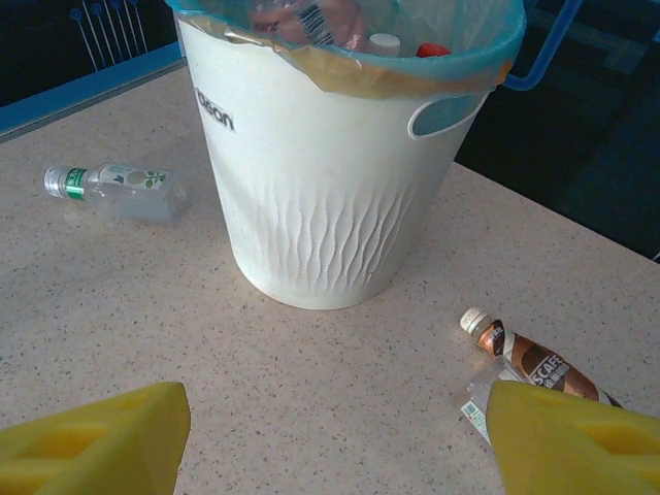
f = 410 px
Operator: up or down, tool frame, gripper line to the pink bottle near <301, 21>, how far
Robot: Estimate: 10.1cm up.
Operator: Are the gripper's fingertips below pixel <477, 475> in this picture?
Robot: No.
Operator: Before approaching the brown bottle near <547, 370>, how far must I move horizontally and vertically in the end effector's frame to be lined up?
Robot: It's 20.4cm to the right and 19.9cm down.
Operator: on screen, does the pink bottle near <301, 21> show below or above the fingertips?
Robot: In the picture, the pink bottle near <301, 21> is above the fingertips.
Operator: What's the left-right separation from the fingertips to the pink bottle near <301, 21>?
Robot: Close to 3.3cm to the left.
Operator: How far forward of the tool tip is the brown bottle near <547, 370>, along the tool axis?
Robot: Approximately 22.6cm.
